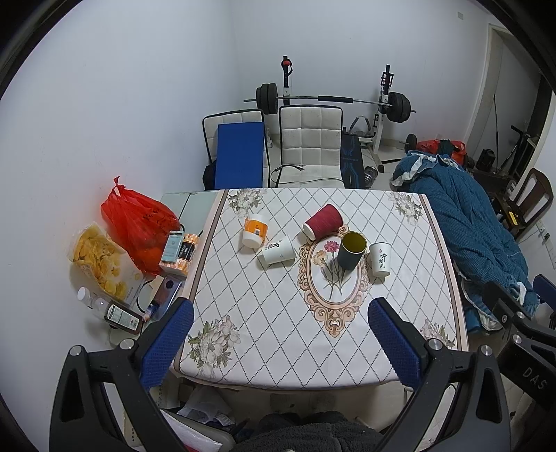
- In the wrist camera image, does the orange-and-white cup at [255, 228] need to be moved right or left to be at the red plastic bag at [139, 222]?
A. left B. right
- A. left
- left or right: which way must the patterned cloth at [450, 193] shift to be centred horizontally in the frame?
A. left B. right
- A. left
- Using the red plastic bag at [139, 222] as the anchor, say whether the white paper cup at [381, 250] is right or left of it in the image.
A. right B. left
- A. right
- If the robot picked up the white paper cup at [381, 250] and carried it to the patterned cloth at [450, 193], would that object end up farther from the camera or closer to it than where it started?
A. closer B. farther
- B. farther
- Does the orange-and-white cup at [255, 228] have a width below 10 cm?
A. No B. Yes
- B. Yes
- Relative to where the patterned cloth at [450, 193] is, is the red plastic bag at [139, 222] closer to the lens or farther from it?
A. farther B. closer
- B. closer
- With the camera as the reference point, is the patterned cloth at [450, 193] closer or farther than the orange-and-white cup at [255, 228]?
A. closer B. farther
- B. farther
